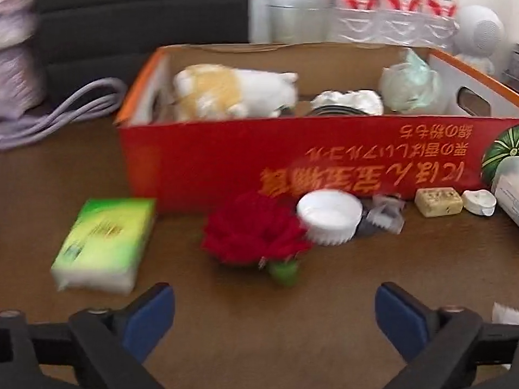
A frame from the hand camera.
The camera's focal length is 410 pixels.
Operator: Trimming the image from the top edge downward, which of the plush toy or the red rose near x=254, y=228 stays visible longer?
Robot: The red rose.
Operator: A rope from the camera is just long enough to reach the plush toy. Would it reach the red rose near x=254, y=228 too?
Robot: Yes.
